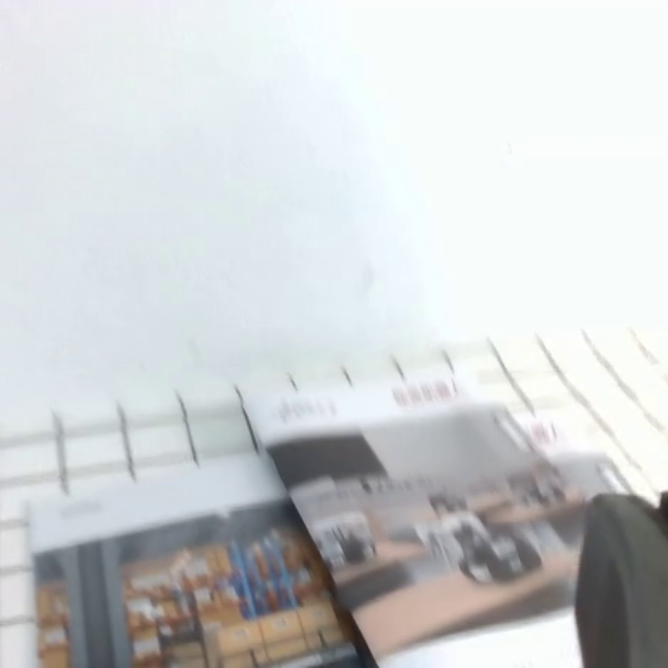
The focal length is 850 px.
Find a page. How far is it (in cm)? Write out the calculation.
Location: (186, 569)
Edge pixels: (33, 560), (320, 560)
Apparent size = 320 - 33 = 287 px
True size ≈ 19.1 cm
Depth = focal length × true size / apparent size = 850 × 19.1 / 287 = 56.6 cm
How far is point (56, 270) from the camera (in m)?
0.618
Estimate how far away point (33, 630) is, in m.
0.534
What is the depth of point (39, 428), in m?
0.681
